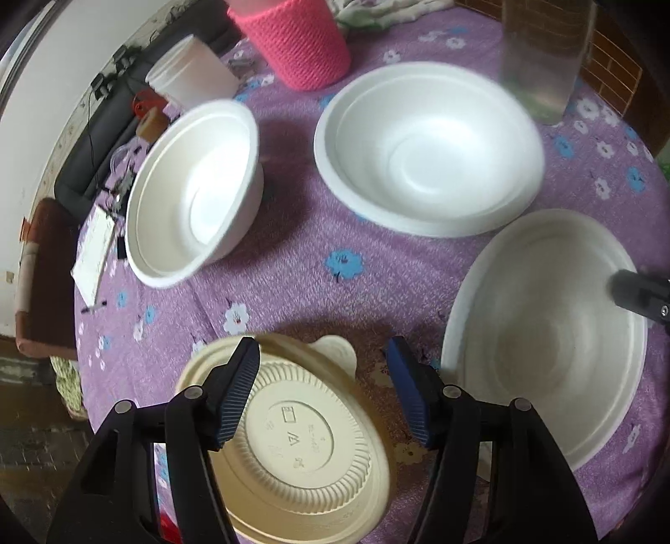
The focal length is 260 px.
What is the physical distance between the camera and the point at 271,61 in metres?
0.17

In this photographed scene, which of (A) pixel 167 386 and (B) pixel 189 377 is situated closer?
(B) pixel 189 377

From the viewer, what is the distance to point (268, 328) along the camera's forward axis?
0.17 meters

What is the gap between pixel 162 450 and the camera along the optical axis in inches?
7.57

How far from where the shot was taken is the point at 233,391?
8.0 centimetres

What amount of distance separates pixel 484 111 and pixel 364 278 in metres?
0.13

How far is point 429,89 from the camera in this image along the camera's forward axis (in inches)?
5.07

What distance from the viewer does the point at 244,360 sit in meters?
0.10

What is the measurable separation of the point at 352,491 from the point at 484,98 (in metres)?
0.25

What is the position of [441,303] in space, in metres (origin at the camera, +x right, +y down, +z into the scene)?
(0.067, 0.016, 0.132)

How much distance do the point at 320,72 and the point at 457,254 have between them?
0.638 feet

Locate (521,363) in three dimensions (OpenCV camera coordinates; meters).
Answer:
(0.107, 0.047, 0.101)

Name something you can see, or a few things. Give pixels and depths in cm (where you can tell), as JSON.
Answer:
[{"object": "clear jug", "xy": [545, 62]}, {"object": "upside-down cream plate", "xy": [301, 439], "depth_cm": 13.6}, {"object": "white cup", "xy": [189, 78], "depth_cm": 19.8}, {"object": "wide white bowl", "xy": [426, 141], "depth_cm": 15.0}, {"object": "deeper white bowl", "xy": [196, 193], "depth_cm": 21.2}, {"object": "notepad", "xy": [92, 251]}]

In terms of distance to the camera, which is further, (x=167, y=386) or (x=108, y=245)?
(x=108, y=245)

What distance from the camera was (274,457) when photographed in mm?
141

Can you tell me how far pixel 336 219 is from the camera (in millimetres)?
165

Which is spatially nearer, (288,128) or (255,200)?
(255,200)

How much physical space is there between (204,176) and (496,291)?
0.24 meters
